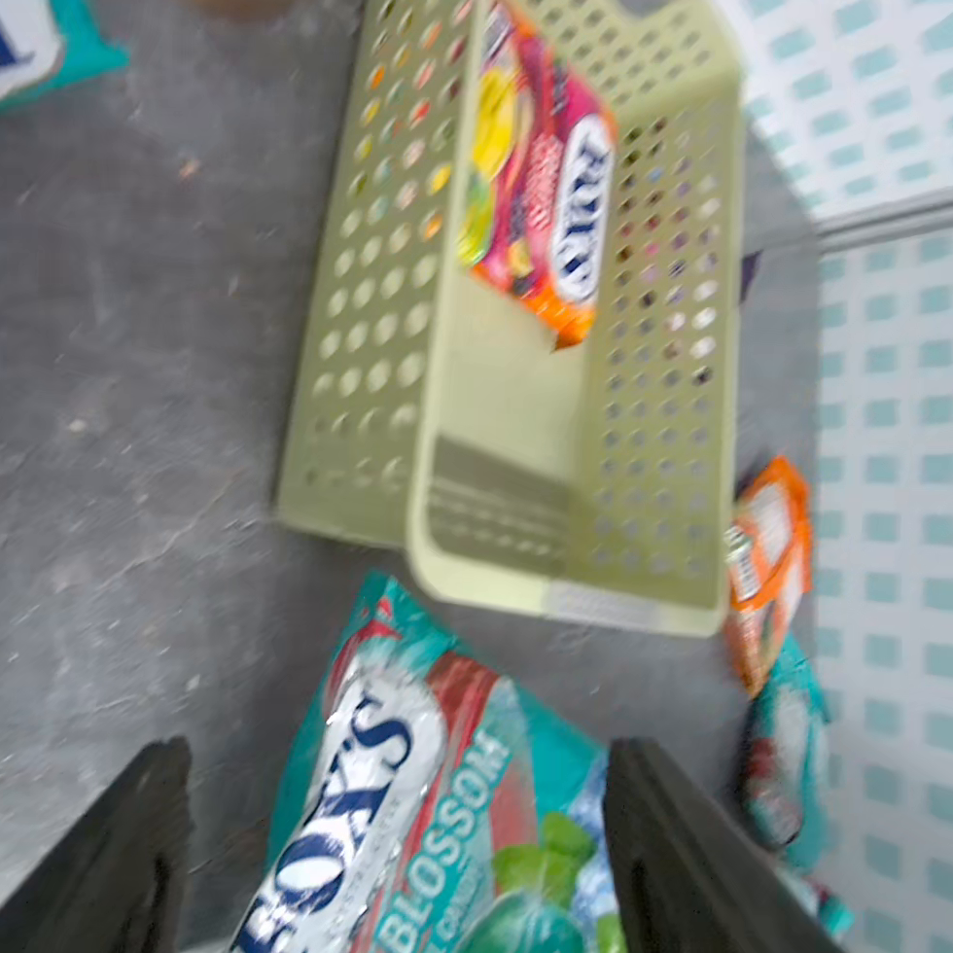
### Does the pale green basket near column 526, row 462 show up to the left of the hand in the frame?
Options: No | Yes
No

### Which side should the gripper move toward to decrease its distance from the teal candy bag near column 435, row 896?
Options: right | left
right

### When the pale green basket near column 526, row 462 is moved to the teal candy bag near column 435, row 896, is the motion up or down in the image?
Options: down | up
down

### Toward the pale green basket near column 526, row 462: does the teal candy bag near column 435, row 896 go closer to the camera or farther from the camera?
Options: closer | farther
farther

